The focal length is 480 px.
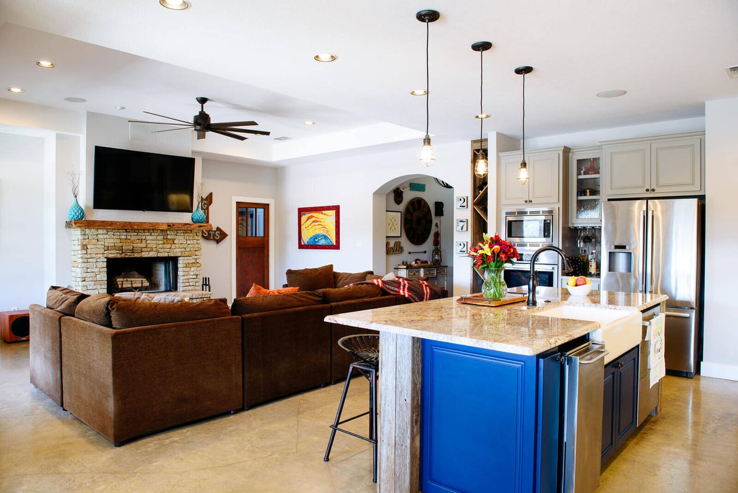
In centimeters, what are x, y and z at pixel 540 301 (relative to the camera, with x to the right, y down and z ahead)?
(116, 37, 327)

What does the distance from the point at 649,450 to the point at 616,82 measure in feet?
9.22

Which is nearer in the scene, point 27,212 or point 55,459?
point 55,459

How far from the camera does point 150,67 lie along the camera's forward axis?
455 cm

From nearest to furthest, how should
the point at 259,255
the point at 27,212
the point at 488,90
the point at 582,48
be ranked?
the point at 582,48
the point at 488,90
the point at 27,212
the point at 259,255

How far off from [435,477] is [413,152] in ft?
18.0

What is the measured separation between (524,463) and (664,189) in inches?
158

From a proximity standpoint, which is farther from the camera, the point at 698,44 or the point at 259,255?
the point at 259,255

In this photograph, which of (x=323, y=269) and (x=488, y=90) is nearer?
(x=488, y=90)

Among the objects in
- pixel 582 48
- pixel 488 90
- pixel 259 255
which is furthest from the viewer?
pixel 259 255

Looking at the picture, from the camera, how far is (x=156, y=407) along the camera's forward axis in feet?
10.2

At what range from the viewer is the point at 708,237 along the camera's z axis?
4590mm

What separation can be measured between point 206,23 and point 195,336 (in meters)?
2.00

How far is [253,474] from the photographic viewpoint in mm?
2660

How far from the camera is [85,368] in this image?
10.5 ft

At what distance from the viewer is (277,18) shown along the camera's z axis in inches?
112

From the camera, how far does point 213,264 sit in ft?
26.9

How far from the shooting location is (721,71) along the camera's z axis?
12.2ft

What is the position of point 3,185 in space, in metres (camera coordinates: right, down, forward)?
(-4.68, -0.78, 6.20)

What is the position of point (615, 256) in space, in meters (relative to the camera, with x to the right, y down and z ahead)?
(2.53, 0.10, 4.97)

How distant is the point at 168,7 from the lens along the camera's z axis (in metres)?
2.71

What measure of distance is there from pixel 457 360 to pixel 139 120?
234 inches

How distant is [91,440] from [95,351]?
57cm
